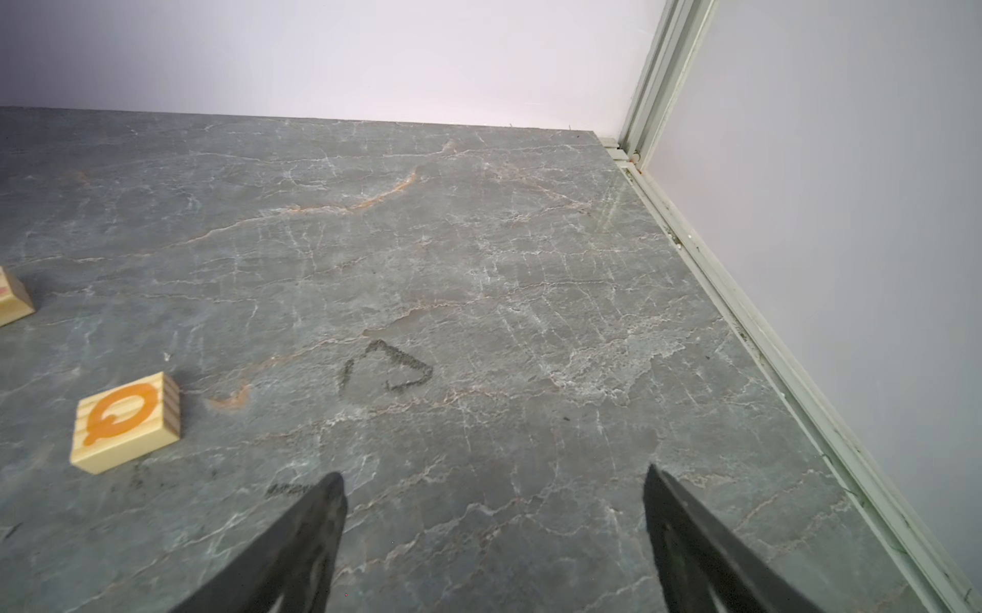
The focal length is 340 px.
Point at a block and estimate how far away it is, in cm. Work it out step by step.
Position in the image: (128, 420)
Opposite edges: (112, 389), (136, 457)
Span in pixels = √((136 - 112)² + (457 - 389)²) = 72 px
Actual span ≈ 3.2 cm
Distance = focal length · actual span / span in pixels = 340 · 3.2 / 72 = 15.1 cm
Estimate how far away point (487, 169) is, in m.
0.340
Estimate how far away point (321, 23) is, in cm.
32.0
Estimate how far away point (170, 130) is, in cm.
32.9
